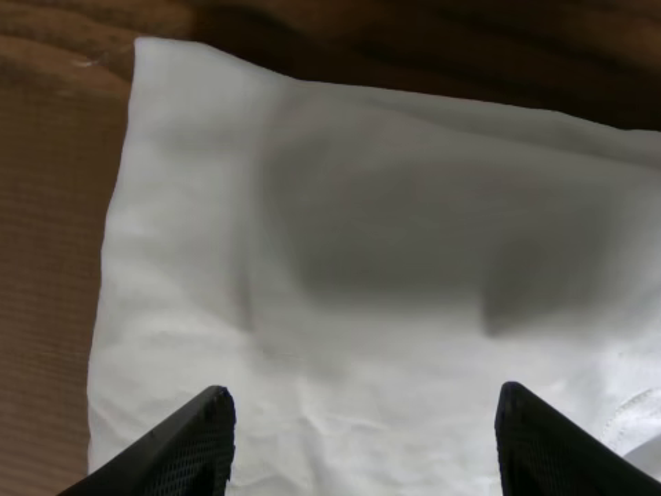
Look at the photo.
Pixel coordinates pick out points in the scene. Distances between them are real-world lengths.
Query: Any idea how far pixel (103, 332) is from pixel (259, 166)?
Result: I'd say 2.9 inches.
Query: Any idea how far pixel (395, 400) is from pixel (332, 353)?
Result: I'd say 0.9 inches.
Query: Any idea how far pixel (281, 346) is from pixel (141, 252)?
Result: I'd say 2.0 inches.
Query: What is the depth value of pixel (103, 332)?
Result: Roughly 5.6 inches.
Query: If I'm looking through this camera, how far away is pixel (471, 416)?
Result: Close to 5.1 inches.
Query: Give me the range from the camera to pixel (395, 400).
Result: It's roughly 5.2 inches from the lens.
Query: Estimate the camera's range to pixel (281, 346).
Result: Estimated at 5.3 inches.
